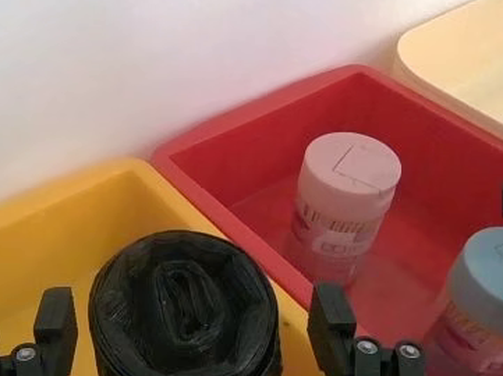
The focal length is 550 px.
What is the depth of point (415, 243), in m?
0.366
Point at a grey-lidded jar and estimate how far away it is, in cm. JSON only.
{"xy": [502, 286], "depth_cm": 23.1}
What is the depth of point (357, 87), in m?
0.382
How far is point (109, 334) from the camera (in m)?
0.139
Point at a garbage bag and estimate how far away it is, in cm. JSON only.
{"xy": [181, 340], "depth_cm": 13.3}
